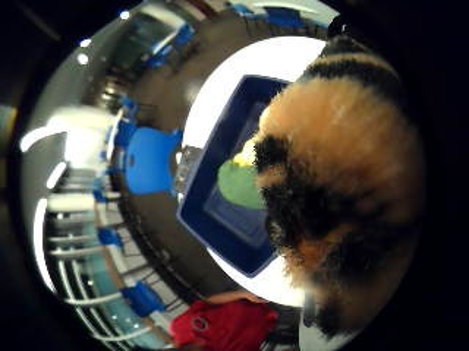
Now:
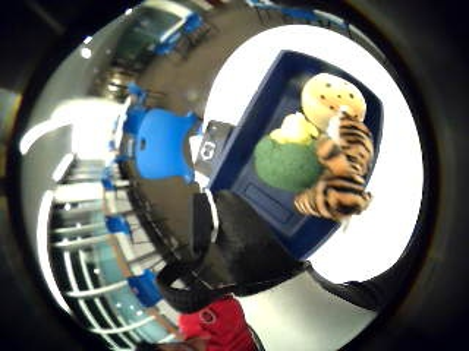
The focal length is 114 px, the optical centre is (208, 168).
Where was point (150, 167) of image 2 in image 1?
[138, 182]
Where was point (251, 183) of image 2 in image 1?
[220, 201]
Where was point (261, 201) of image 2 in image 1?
[229, 216]
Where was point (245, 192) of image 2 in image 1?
[216, 209]
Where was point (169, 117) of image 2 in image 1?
[156, 135]
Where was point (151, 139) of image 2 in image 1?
[139, 156]
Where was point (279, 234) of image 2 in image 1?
[247, 246]
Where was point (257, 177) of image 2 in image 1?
[223, 196]
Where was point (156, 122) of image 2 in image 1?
[143, 139]
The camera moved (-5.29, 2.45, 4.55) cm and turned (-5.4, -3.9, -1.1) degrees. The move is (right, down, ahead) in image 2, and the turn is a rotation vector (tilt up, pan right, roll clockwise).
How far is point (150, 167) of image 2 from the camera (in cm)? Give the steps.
In image 1: (138, 182)
Lens distortion: too large to triangulate
Depth ≈ 64.8 cm
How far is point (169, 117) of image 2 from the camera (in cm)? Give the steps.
In image 1: (156, 135)
Lens distortion: small
With the camera's turn undone = (156, 135) rotated by (5.4, 3.9, 1.1) degrees = (164, 123)
Shift in y = 123 - 117 = 6 px, too small to triangulate
Depth ≈ 69.5 cm
